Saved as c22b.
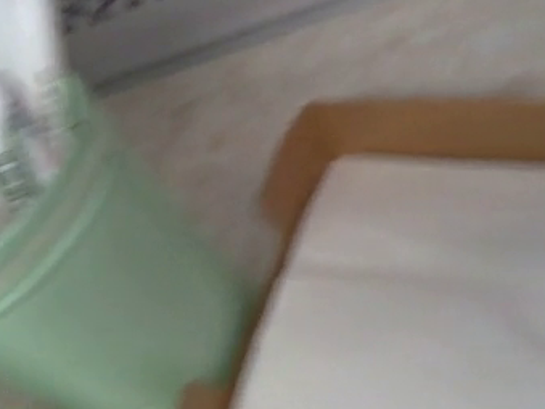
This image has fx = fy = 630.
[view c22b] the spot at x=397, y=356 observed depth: 26.8 cm
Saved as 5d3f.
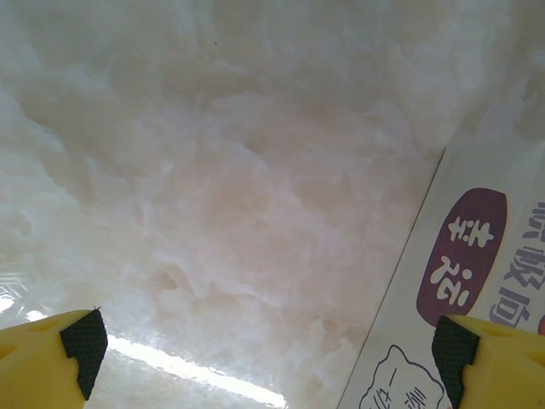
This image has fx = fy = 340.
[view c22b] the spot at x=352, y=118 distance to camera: 32.1 cm
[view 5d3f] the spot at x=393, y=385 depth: 16.6 cm
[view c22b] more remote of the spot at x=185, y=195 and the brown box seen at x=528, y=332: the spot at x=185, y=195
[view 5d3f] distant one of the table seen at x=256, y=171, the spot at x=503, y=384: the table seen at x=256, y=171
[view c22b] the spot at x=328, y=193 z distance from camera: 32.9 cm
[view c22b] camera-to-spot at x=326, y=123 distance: 32.7 cm
